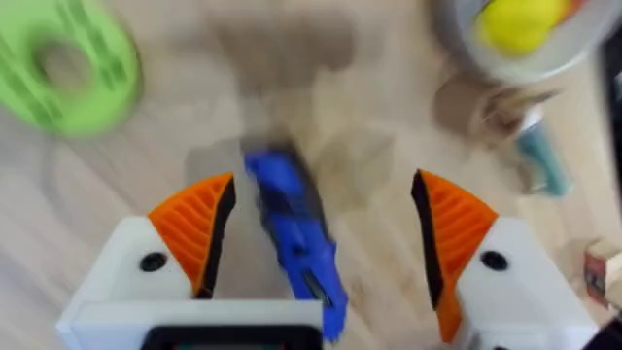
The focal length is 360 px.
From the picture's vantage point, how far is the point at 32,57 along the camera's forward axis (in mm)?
233

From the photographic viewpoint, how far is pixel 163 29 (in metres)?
0.256

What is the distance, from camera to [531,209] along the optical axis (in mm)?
435

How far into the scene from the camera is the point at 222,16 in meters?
0.263

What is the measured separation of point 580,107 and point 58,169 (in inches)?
20.19

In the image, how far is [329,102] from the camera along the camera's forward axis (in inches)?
12.33

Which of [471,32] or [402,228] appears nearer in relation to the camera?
[471,32]

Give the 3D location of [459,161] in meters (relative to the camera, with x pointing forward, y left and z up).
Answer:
(0.378, -0.153, 0.008)

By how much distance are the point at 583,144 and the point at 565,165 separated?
0.032 meters

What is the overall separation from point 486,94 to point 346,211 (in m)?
0.165

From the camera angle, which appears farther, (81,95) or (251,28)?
(251,28)

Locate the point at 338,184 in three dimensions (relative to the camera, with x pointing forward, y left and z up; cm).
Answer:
(34.6, -2.2, -1.4)

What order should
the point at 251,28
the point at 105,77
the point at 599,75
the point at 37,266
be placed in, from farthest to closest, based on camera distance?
the point at 599,75 > the point at 37,266 > the point at 251,28 > the point at 105,77

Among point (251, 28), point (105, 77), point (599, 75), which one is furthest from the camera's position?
point (599, 75)

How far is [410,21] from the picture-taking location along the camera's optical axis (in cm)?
30.5

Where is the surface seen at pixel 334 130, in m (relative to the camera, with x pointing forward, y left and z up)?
(0.325, -0.018, 0.036)

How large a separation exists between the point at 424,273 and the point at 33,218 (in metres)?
0.387

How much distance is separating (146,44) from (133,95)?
0.038m

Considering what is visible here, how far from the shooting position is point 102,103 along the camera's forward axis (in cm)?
24.6

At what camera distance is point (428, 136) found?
0.355m

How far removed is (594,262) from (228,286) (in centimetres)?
49.0

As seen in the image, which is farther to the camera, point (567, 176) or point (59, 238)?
point (567, 176)

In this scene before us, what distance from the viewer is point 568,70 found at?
372 mm
